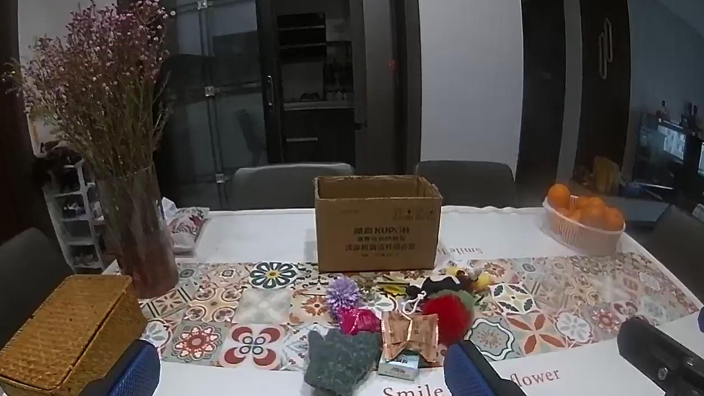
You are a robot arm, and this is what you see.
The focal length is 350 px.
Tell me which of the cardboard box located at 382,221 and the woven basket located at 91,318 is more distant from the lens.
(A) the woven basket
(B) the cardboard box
B

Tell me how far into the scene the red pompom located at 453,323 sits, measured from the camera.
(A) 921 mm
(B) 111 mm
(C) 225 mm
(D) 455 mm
D

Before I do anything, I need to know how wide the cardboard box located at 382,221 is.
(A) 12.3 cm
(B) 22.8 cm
B

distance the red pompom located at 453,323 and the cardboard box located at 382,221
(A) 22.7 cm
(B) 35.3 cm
A

